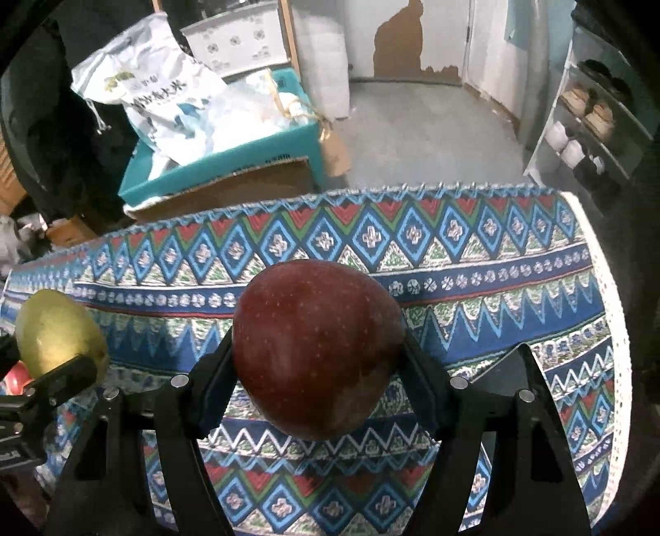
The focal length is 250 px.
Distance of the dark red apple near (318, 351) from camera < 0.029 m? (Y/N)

N

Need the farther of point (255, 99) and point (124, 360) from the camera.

Point (255, 99)

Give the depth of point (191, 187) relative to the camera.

0.349 m

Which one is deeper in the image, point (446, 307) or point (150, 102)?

Point (150, 102)

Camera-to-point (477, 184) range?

0.202 m

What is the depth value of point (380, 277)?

0.187 m

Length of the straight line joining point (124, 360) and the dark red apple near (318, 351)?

0.217 m

